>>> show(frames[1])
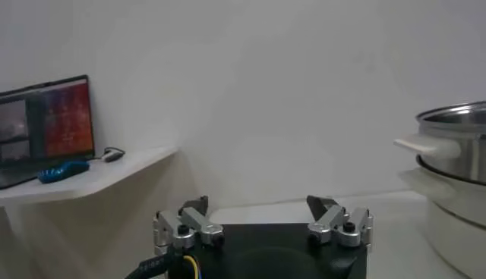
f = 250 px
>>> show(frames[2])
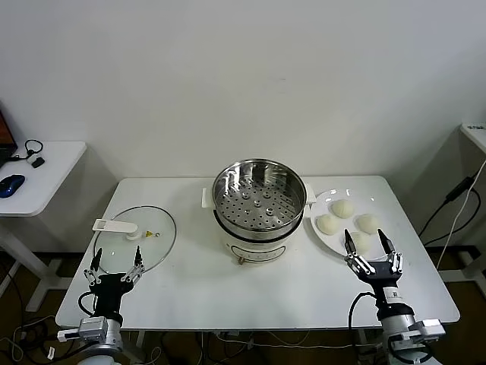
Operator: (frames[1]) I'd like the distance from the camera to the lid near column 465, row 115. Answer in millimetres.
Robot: 456
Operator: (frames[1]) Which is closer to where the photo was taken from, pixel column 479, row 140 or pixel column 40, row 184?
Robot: pixel column 479, row 140
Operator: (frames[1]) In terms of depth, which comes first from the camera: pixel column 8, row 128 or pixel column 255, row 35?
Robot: pixel column 255, row 35
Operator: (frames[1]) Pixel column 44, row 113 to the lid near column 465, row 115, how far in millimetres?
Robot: 1087
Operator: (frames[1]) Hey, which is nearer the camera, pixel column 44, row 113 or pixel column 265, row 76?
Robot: pixel column 265, row 76
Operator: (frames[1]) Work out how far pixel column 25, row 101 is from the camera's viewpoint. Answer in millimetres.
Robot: 799
